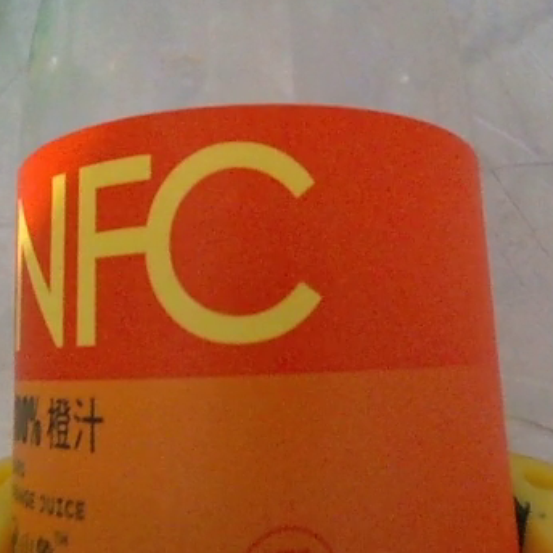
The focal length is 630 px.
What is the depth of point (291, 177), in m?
0.06
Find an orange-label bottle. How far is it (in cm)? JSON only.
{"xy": [259, 421], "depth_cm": 5.2}
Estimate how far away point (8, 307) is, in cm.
11.7
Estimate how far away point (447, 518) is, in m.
0.06
